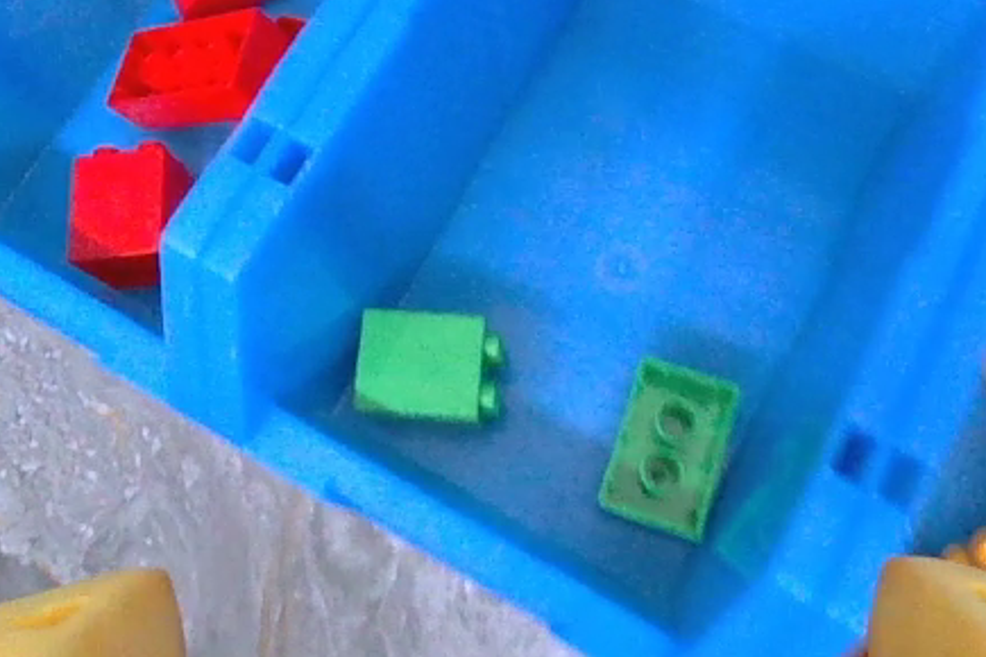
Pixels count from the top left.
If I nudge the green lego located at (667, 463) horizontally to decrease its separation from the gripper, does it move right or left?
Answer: Left.
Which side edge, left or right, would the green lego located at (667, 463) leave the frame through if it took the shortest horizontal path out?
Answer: Right.
